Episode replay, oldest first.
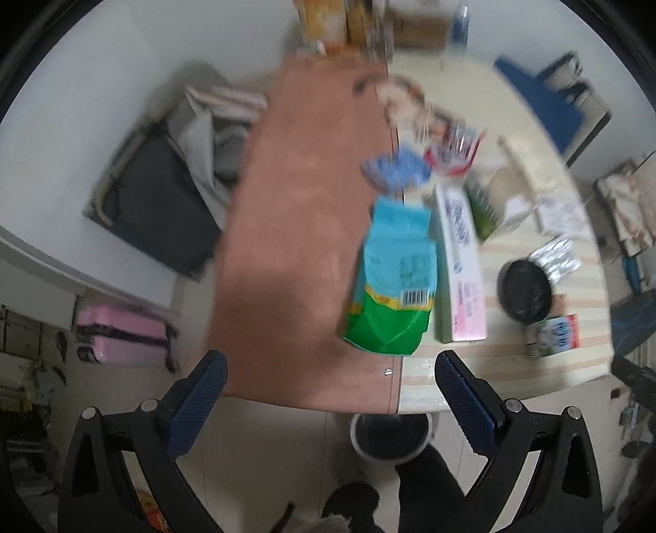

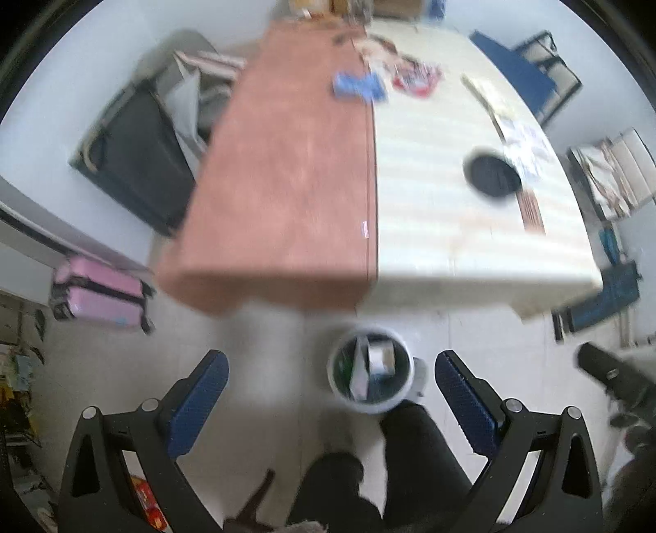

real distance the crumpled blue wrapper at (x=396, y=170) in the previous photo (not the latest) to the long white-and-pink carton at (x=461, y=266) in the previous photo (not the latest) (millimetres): 161
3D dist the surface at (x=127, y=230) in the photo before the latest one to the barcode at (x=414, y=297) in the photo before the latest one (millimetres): 978
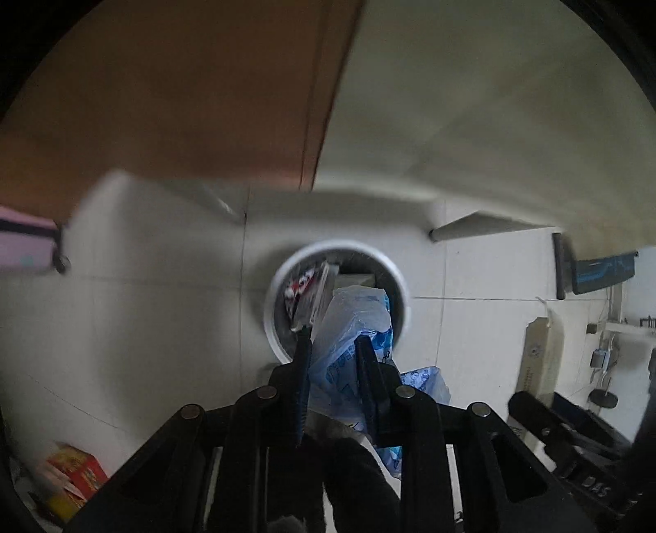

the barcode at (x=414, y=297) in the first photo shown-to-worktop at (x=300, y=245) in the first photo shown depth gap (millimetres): 80
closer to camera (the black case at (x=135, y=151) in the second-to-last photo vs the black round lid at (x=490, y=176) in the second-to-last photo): black round lid
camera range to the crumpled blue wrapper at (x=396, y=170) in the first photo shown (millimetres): 313
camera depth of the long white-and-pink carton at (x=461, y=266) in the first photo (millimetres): 242
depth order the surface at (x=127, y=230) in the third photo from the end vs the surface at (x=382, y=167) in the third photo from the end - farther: surface at (x=127, y=230) in the third photo from the end
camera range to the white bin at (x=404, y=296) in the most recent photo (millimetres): 405
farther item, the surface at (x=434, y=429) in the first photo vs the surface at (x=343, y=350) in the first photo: surface at (x=434, y=429) in the first photo
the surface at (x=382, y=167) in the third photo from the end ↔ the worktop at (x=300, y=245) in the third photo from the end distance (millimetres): 157
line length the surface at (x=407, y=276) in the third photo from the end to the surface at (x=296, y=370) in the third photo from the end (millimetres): 153
